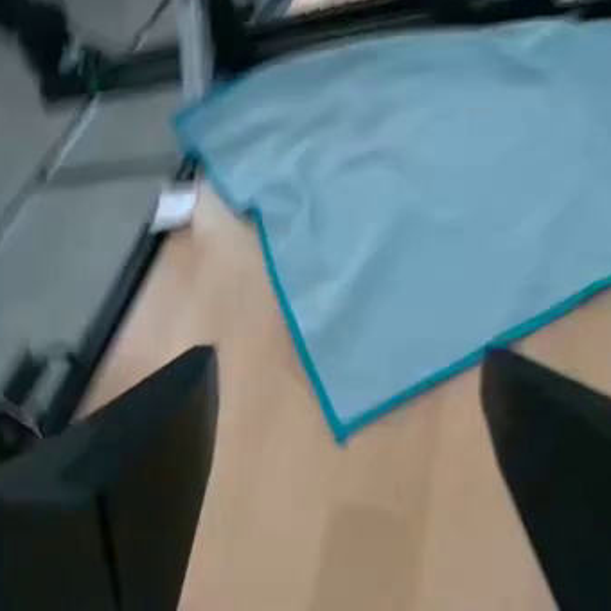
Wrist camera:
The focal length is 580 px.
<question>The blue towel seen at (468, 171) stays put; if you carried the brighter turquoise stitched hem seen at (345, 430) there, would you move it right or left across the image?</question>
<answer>Right</answer>
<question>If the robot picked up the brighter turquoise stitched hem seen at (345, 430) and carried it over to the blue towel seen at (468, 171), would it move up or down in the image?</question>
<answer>Up</answer>
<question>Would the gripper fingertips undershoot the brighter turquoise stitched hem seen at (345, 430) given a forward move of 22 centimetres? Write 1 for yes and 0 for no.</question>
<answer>0</answer>
